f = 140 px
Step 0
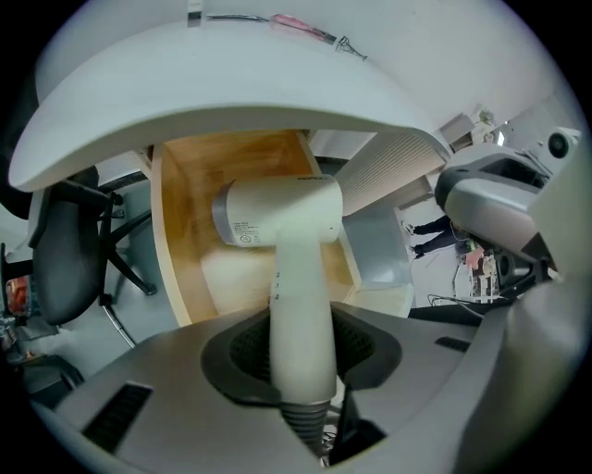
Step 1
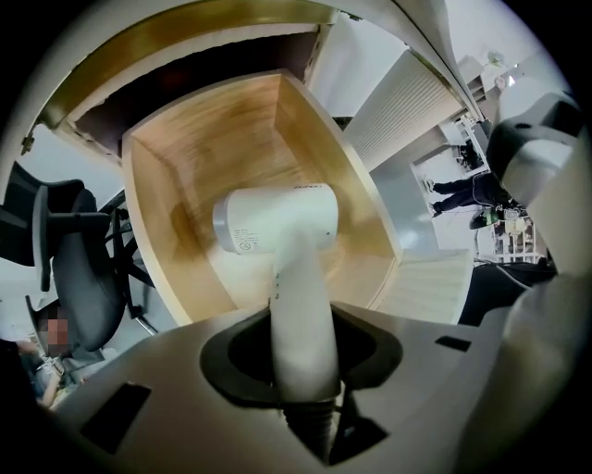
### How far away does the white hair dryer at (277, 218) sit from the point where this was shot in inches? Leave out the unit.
4.5

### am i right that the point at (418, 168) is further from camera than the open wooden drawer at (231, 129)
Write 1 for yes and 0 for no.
1

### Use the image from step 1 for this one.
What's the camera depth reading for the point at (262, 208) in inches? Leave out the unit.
4.5

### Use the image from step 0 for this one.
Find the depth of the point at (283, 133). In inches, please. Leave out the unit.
8.1

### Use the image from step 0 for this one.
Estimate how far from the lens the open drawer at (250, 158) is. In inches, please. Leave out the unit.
9.6

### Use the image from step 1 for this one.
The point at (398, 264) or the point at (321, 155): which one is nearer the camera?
point at (398, 264)

